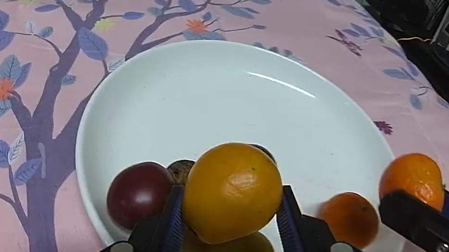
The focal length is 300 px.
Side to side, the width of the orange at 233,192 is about 40 millimeters.
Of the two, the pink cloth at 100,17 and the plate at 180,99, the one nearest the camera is the plate.
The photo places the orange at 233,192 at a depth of 100 millimeters.
